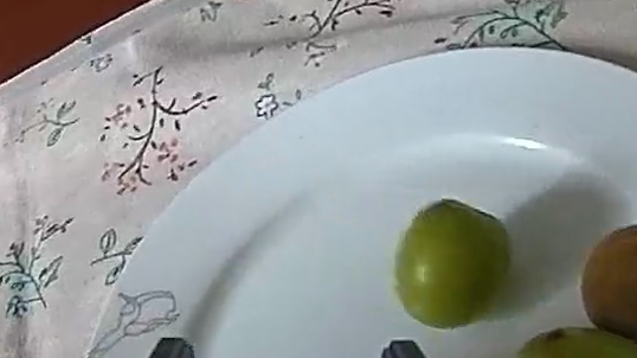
width of the green fruit at (451,257) (millimetres)?
Around 29 mm across.

how far apart the small brown fruit at (635,285) and the green fruit at (451,257)
(in millimetres)
It comes to 48 mm.

What's the z-distance of the white plate from the camera (millimetres)?
The white plate sits about 272 mm away.

